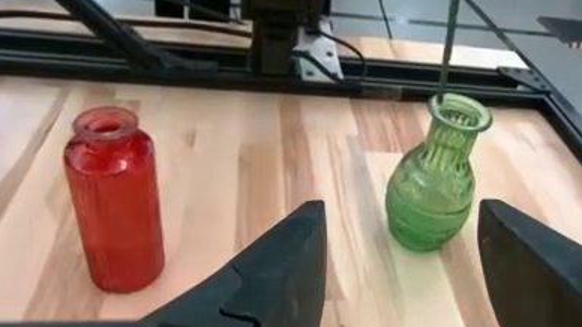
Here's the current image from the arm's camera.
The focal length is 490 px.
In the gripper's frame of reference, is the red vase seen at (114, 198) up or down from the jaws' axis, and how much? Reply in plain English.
For the arm to point straight at the red vase seen at (114, 198), its up/down shift in the gripper's own frame is 8.1 cm down.

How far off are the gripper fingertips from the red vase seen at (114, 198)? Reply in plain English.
Measured from the fingertips, the red vase seen at (114, 198) is 24.3 cm away.

